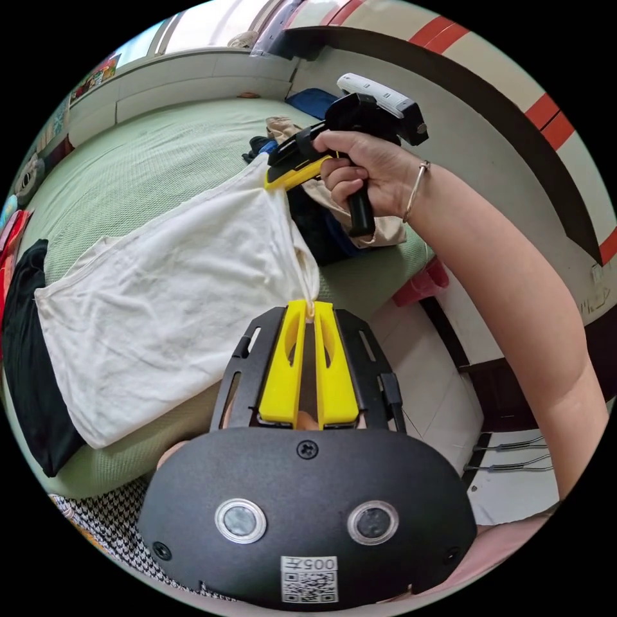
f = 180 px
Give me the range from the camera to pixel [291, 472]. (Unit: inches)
It's roughly 1.6 inches from the lens.
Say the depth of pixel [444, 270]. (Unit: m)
Pixel [444, 270] sits about 0.858 metres away.
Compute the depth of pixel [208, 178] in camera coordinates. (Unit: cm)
Looks like 31.6 centimetres.
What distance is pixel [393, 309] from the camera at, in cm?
About 107.9 centimetres from the camera.
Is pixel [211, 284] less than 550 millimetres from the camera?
Yep.
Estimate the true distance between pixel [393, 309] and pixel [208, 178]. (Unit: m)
About 1.119 metres apart.
